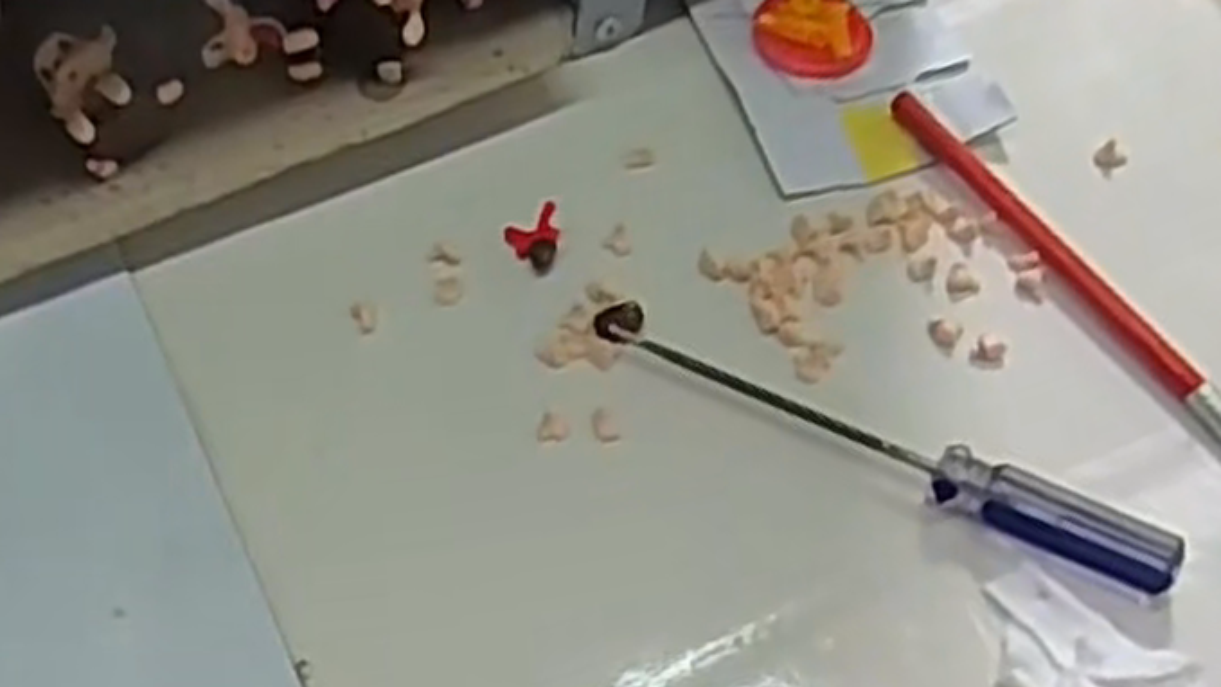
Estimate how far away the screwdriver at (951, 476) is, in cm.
30.5
